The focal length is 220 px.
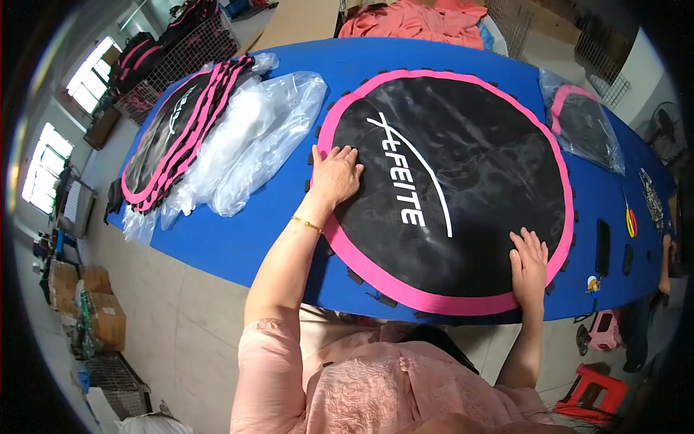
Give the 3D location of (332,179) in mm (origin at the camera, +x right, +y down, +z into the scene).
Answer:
(-42, -66, 405)

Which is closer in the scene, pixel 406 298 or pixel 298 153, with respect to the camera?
pixel 406 298

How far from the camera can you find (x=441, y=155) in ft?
1.586

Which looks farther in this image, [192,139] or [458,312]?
[192,139]

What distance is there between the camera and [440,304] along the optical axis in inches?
15.06

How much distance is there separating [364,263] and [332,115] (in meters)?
0.381

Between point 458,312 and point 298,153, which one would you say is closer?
point 458,312

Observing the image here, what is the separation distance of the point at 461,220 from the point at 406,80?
45.7cm

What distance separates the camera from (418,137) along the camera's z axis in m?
0.510

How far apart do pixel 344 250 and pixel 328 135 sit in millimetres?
292

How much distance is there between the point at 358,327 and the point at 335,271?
223 mm

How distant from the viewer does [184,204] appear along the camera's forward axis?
0.523 metres

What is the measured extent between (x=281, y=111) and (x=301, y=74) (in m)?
0.186

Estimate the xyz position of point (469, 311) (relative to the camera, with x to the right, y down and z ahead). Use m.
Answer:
(0.225, 0.190, 0.368)

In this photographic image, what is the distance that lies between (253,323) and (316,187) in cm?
26.0

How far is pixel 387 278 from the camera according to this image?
41.6 cm

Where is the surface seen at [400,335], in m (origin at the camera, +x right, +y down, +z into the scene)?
(0.104, 0.278, 0.453)

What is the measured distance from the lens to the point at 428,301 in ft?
1.273

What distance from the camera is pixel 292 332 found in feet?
0.988

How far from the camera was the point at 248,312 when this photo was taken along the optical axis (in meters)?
0.303

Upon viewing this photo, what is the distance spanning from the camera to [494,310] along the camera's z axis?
1.170 feet
